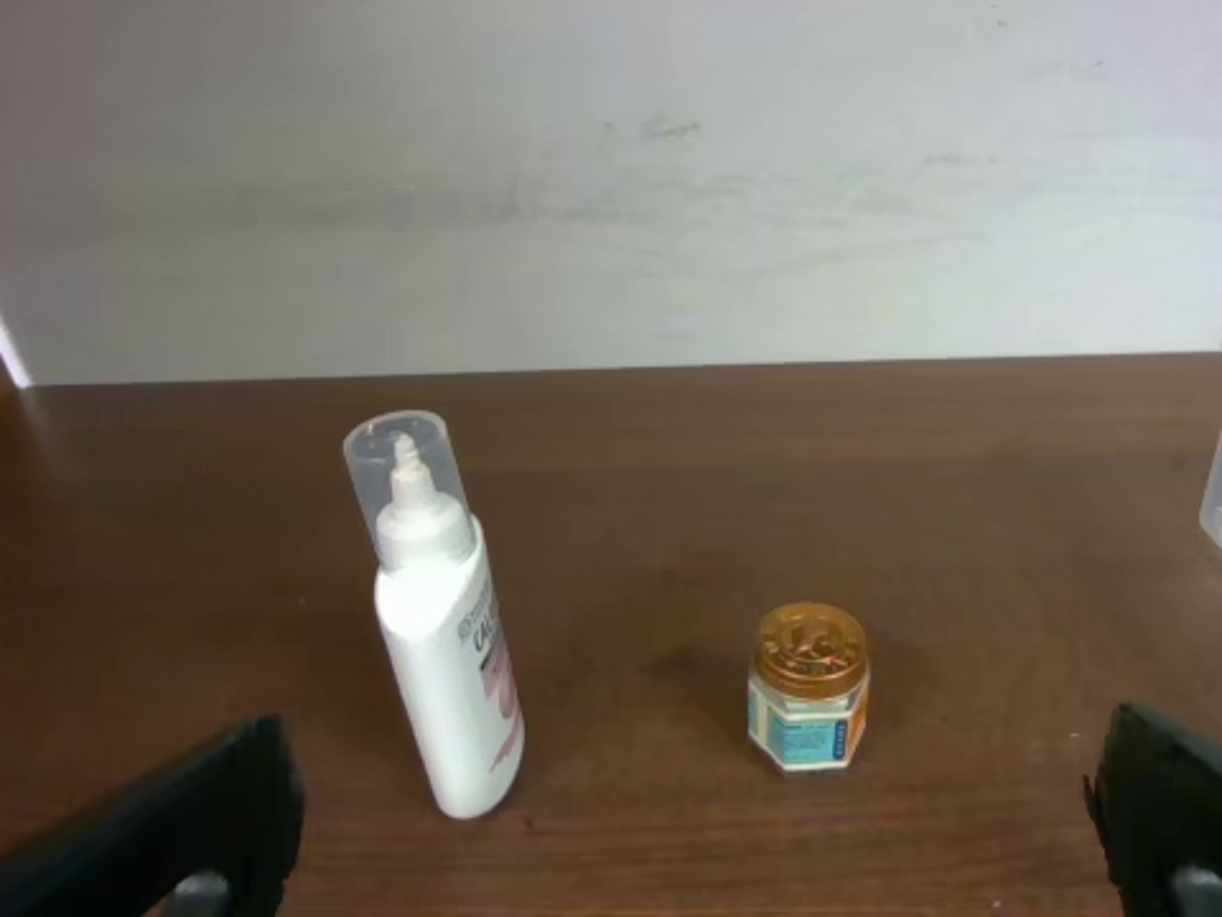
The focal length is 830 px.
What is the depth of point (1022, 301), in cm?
60.1
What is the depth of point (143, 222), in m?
0.58
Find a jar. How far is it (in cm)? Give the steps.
Pixel: (808, 673)
Edge pixels: (809, 604), (809, 770)
Apparent span = 770 - 604 = 166 px
True span ≈ 5.9 cm
Depth = focal length * true span / apparent span = 830 * 5.9 / 166 = 29.5 cm
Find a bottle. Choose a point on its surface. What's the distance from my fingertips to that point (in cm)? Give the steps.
Where the fingertips would meet: at (698, 753), depth ≈ 9.5 cm
Bottle: at (434, 584), depth ≈ 24.0 cm
Forward = object depth - fingertip depth = 24.0 - 9.5 = 14.5 cm
Right of the fingertips ≈ -7.8 cm
Down from the fingertips ≈ 0.2 cm
Straight-line distance = sqrt(forward^2 + right^2 + down^2) = sqrt(14.5^2 + (-7.8)^2 + 0.2^2) = 16.5 cm
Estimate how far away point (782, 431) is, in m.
0.53
